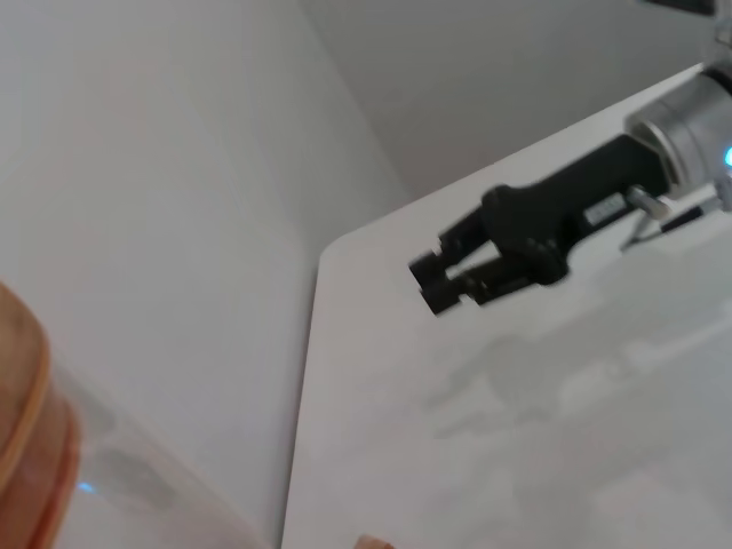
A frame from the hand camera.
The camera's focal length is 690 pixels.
Estimate how far from the lens the spot at pixel (293, 464) is.
A. 0.129 m
B. 0.272 m
C. 1.215 m
D. 0.575 m
D
Answer this for the image: the spot at pixel (216, 466) closer to the camera than the spot at pixel (587, 132)?
A. Yes
B. No
A
Estimate depth: the spot at pixel (455, 407).
A. 0.526 m
B. 0.756 m
C. 0.366 m
D. 1.087 m
A
How far does the camera sit from the spot at pixel (349, 96)?
A. 2.001 m
B. 1.057 m
B
How far off is the spot at pixel (500, 329) from whoever took this picture?
A. 0.565 m
B. 1.130 m
A
If I'm looking through this camera, how far away is the spot at pixel (113, 440)?
A. 0.186 m
B. 0.125 m
C. 0.407 m
D. 0.275 m
C
